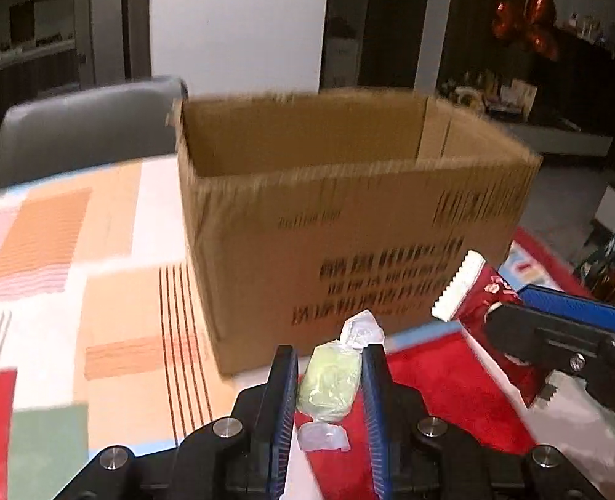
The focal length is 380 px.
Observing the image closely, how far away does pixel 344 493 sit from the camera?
7.57 inches

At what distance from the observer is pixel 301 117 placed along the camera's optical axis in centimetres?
30.4

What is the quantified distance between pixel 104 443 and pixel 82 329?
0.365ft

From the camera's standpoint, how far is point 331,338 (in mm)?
262

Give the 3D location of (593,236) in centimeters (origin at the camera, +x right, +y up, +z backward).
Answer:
(161.8, 8.8, -170.1)

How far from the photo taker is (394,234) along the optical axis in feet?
0.710

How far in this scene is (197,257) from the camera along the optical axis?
18.6 cm

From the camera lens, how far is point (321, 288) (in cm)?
22.4

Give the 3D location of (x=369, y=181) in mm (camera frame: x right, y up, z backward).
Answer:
(31, 34, -186)

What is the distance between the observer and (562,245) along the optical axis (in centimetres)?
170.9

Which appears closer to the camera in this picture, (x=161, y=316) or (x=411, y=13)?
(x=161, y=316)

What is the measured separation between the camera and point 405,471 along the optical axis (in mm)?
66

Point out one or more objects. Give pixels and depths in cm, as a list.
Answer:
- red packet (475, 289): 13.9 cm
- green wrapped candy (329, 385): 11.4 cm
- open cardboard box (352, 218): 19.7 cm

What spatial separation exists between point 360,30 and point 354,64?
35.1 centimetres

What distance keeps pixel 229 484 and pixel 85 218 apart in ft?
1.419

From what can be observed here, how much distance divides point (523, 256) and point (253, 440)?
0.406m

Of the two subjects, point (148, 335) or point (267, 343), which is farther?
point (148, 335)
